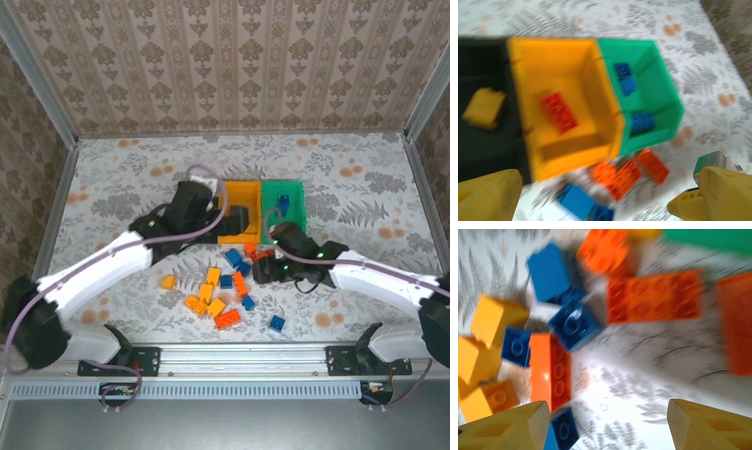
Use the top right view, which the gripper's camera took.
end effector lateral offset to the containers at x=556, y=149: left 7.7 cm
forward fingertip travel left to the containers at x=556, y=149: 14.8 cm
